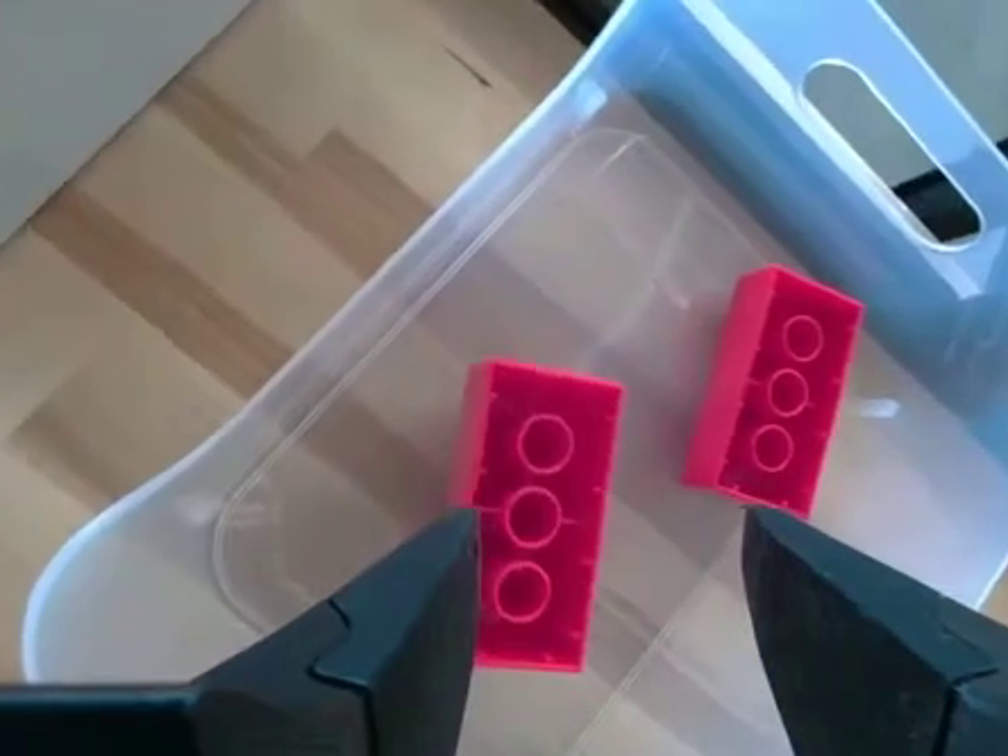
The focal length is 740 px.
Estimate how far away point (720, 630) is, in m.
0.227
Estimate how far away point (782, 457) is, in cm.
20.4
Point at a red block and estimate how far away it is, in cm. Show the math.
Pixel: (539, 427)
Endpoints: (504, 666), (547, 368)
Span in the image = sqrt((547 - 504)^2 + (666 - 368)^2) = 301 px
Actual span: about 6.5 cm
Depth = focal length * actual span / span in the image = 740 * 6.5 / 301 = 16.0 cm
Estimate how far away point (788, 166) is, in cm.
20.4
